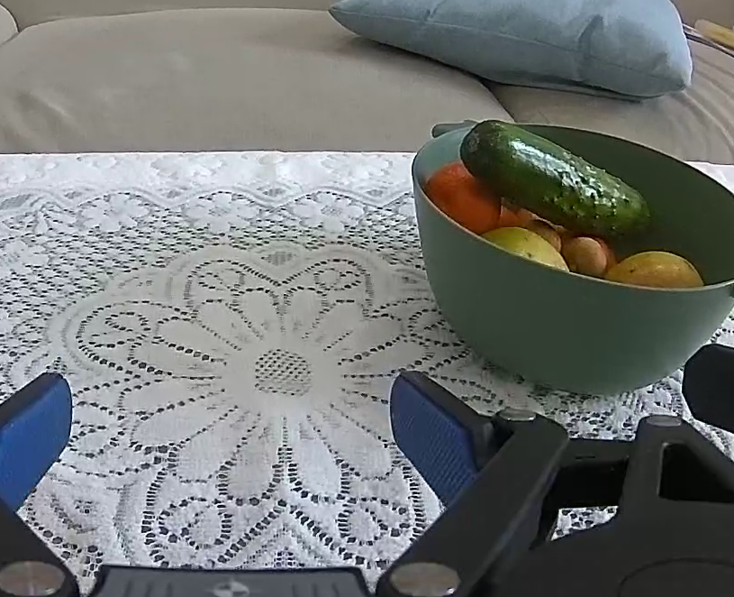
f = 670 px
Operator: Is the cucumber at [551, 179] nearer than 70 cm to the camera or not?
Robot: Yes.
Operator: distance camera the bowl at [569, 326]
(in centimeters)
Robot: 28
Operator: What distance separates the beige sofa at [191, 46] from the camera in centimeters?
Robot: 79
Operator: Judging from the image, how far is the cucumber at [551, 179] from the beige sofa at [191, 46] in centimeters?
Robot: 62
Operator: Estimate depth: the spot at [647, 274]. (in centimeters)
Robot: 32
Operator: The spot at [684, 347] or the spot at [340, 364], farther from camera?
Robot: spot at [340, 364]
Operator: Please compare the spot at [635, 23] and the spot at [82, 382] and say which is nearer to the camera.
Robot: spot at [82, 382]
